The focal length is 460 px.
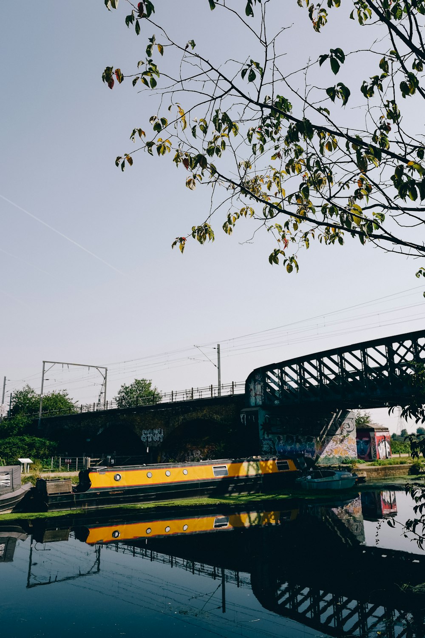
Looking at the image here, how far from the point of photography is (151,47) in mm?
4891

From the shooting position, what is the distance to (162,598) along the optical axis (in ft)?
32.6

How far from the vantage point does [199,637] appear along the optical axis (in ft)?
25.7

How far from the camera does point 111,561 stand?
42.1 ft

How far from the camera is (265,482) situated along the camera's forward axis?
26.4m

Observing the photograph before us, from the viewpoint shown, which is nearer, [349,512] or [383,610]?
[383,610]

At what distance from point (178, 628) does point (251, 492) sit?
59.3ft

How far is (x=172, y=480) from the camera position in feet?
78.4

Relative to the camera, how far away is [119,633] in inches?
318

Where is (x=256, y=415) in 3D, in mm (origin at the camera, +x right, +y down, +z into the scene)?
(3056, 6718, 32062)

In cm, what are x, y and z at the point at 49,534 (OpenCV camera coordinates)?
(-595, 787, 1684)

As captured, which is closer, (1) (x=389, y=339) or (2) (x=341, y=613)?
(2) (x=341, y=613)

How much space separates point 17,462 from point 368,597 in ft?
136

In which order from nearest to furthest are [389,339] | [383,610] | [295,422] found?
[383,610] → [389,339] → [295,422]

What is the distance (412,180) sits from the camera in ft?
13.7

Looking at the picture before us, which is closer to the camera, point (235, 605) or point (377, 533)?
point (235, 605)

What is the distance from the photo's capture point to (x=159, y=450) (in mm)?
40188

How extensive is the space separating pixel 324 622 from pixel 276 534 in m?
7.55

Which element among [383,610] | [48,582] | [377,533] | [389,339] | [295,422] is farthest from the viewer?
[295,422]

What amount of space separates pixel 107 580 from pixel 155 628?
10.9 ft

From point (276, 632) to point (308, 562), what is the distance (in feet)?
14.1

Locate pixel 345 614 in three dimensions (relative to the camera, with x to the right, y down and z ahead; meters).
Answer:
(2.47, 5.49, 8.58)

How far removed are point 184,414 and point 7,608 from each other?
27.9 m
